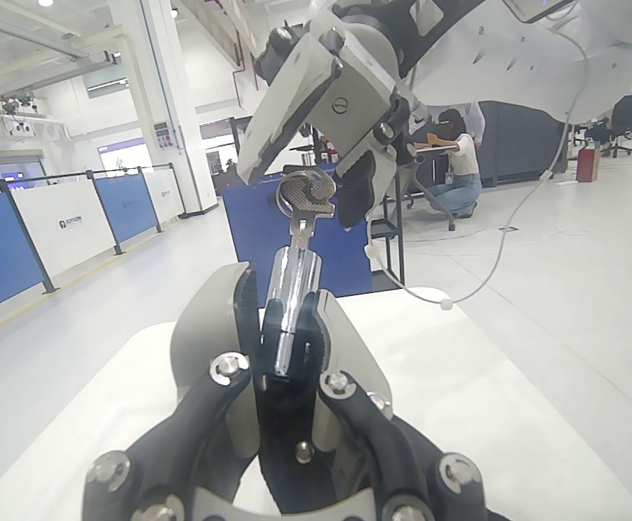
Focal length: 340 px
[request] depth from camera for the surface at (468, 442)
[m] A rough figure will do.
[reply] 0.30 meters
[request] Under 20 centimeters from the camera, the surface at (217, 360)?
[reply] Yep
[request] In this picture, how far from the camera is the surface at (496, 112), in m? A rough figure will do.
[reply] 4.37 meters
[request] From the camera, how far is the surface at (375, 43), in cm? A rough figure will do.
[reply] 20 centimeters
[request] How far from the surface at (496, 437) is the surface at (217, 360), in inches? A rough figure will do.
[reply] 13 inches
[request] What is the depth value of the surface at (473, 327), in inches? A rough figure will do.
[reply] 19 inches
